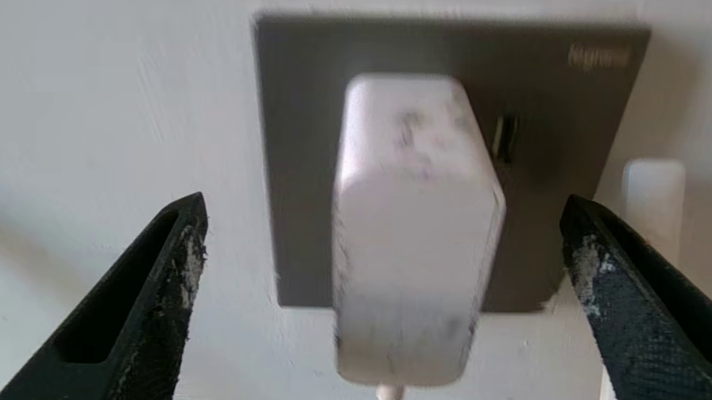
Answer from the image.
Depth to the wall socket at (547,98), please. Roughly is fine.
about 13cm
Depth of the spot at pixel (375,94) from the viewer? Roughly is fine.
about 12cm
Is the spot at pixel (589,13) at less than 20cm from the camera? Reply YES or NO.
YES
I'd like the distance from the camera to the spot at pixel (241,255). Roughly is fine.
about 17cm
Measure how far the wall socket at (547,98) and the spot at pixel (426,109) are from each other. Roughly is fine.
about 4cm
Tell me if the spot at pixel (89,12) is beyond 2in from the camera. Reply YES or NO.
YES
